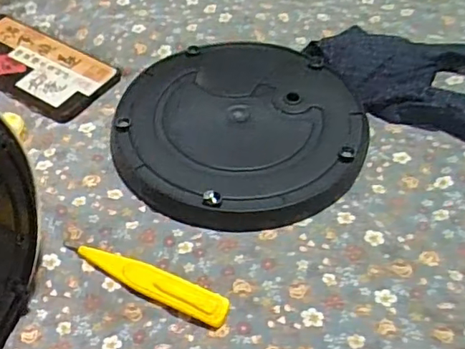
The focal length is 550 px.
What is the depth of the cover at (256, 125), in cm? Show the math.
Opposite edges: (109, 137), (369, 137)
Physical size ~ 20.0 cm
Apparent size = 369 - 109 = 260 px
Distance from the camera = focal length * physical size / apparent size = 550 * 20.0 / 260 = 42.3 cm
